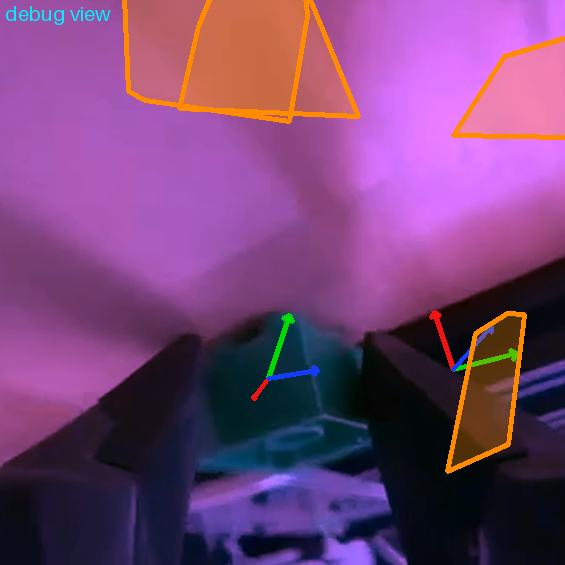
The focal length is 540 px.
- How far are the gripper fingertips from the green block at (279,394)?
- Approx. 1.1 cm.
